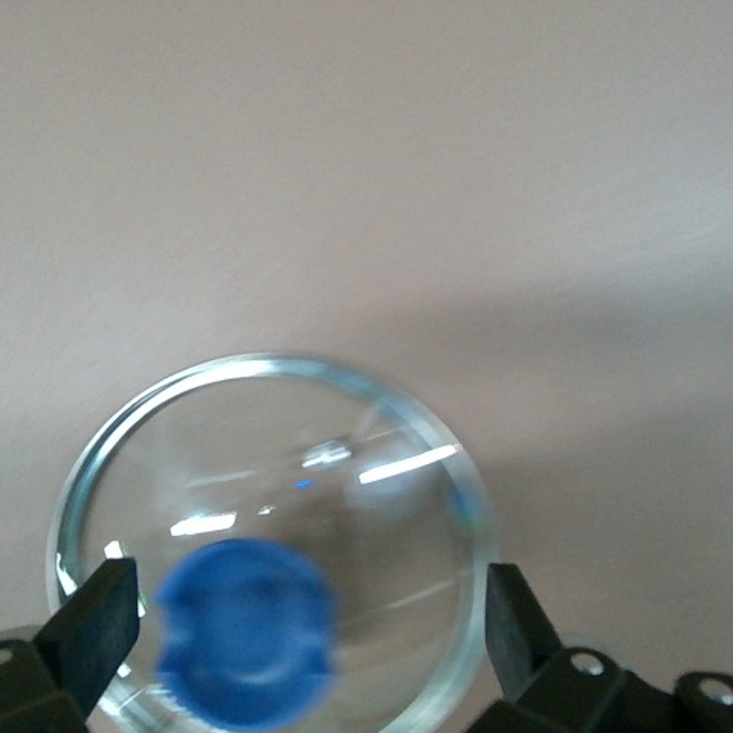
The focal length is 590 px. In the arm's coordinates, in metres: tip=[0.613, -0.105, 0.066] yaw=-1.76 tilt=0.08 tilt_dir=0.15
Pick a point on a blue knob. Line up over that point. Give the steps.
Blue knob: pixel (245, 628)
Where the gripper would land: (316, 581)
Gap right in the picture ≈ -0.023 m
Gap up in the picture ≈ -0.015 m
Picture right, in the arm's axes = (cos(yaw), sin(yaw)) = (cos(-1.76), sin(-1.76)) = (-0.188, -0.982)
Picture up, in the arm's axes = (-sin(yaw), cos(yaw)) = (0.982, -0.188)
Move = gap right × picture right + gap up × picture up = -0.023 × (-0.188, -0.982) + (-0.015) × (0.982, -0.188) = (-0.010, 0.025) m
Target = tip + move = (0.613, -0.105) + (-0.010, 0.025) = (0.603, -0.080) m
Distance to move = √((-0.010)² + 0.025²) = 0.027 m
Already lined up (within 0.02 m)? 0.027 ≥ 0.02, so no
